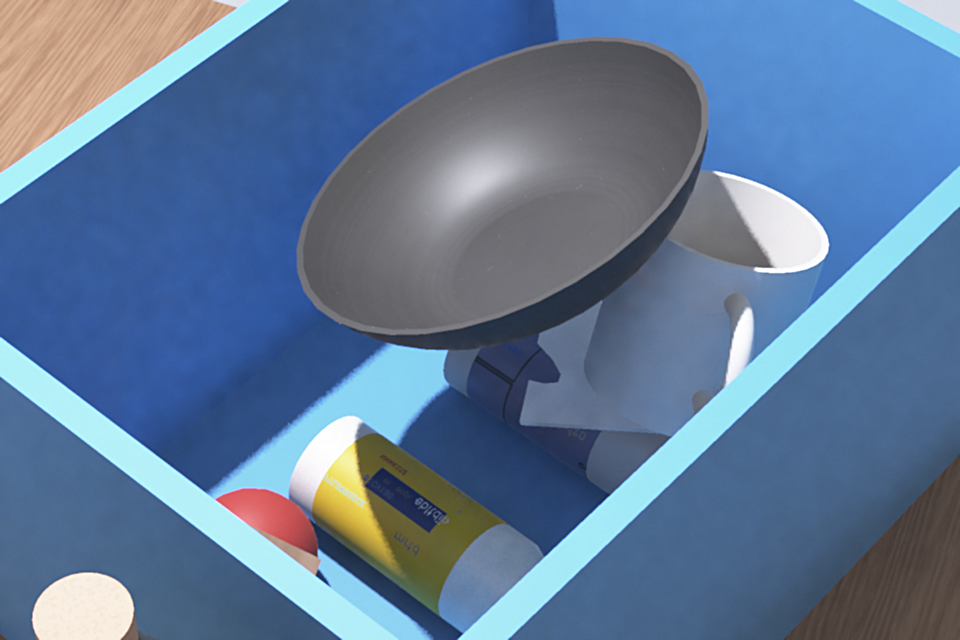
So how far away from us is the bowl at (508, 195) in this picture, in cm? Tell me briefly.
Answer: 105.4 cm.
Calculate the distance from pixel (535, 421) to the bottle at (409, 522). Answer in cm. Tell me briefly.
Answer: It comes to 8.6 cm.
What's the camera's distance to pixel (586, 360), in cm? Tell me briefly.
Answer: Maybe 105.9 cm.
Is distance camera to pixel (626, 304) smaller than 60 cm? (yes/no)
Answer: no
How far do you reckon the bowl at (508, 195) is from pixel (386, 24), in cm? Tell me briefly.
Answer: Straight line: 11.2 cm.
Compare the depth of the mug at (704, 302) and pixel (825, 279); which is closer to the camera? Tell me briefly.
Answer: The mug at (704, 302) is in front.
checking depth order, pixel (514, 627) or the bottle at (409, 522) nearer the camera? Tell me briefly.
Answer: Looks like pixel (514, 627).
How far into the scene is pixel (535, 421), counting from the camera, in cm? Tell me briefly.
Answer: 110.6 cm or so.
